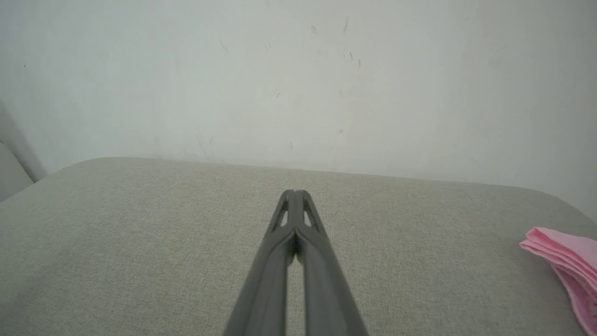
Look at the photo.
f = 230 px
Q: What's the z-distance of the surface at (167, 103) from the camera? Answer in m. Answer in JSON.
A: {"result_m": 0.601}
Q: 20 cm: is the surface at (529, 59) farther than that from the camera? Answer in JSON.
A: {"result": true}
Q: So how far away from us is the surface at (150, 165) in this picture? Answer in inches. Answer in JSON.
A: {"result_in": 19.4}
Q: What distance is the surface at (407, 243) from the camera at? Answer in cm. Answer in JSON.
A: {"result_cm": 28.4}
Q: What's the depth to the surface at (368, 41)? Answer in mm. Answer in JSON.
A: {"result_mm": 446}
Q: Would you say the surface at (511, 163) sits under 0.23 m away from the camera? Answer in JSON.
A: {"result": false}
